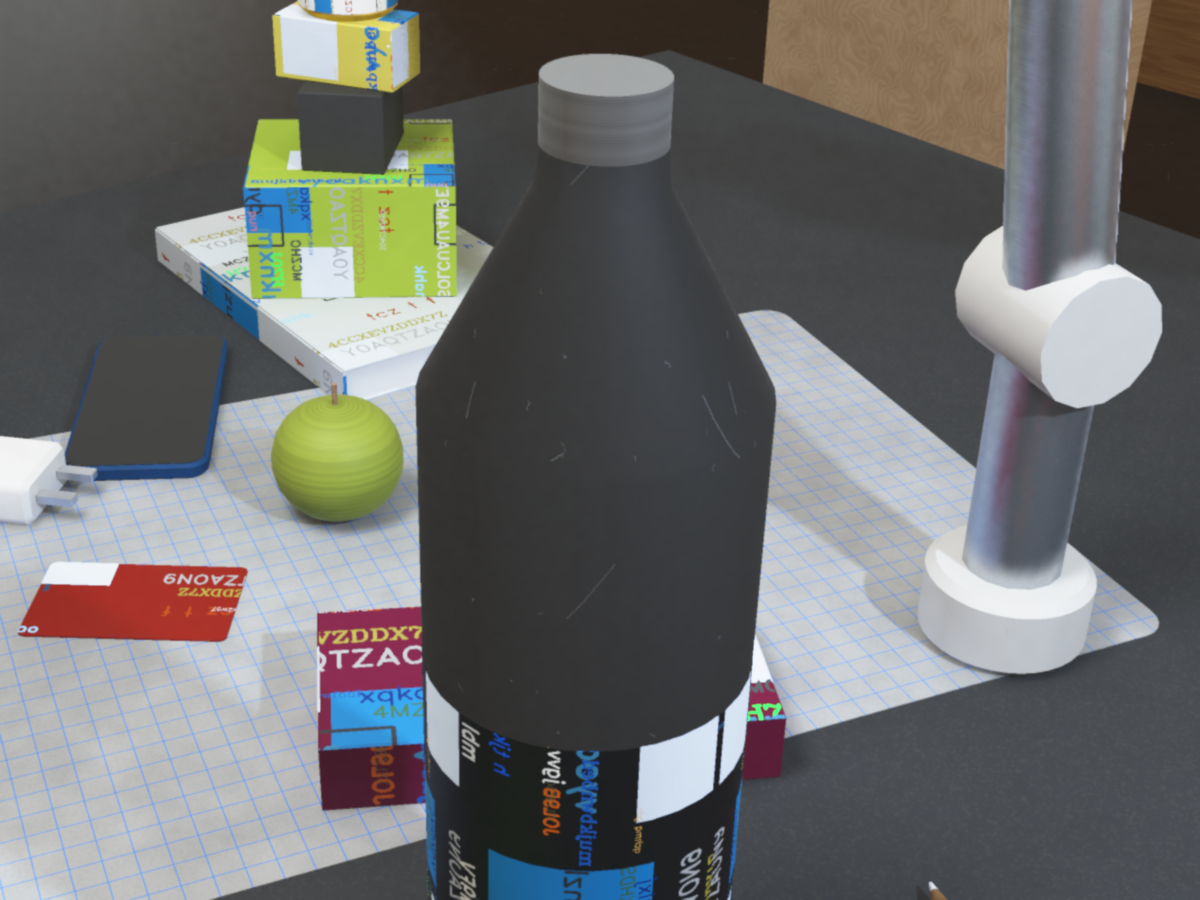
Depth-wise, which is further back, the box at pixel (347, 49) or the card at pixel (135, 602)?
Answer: The box
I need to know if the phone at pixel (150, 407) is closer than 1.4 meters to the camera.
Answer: Yes
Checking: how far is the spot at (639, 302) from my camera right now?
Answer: 0.388 meters
